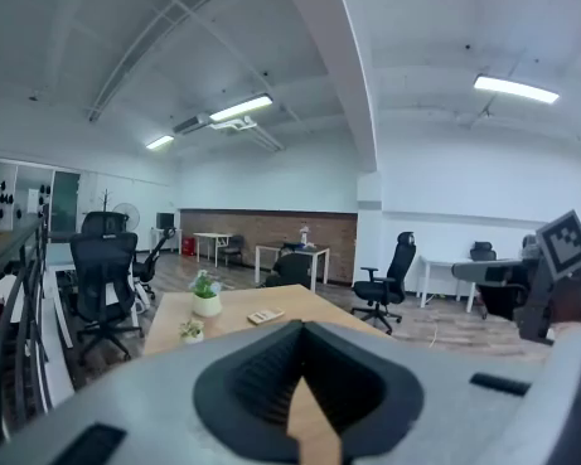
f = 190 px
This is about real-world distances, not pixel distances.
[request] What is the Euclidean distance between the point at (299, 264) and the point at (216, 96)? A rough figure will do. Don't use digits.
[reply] Ten feet.
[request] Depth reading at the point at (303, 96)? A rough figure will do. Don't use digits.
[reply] Nine feet.
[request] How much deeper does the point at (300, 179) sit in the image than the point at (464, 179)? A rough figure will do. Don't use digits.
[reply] Four feet.
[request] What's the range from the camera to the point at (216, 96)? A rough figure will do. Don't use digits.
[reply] Nine feet.
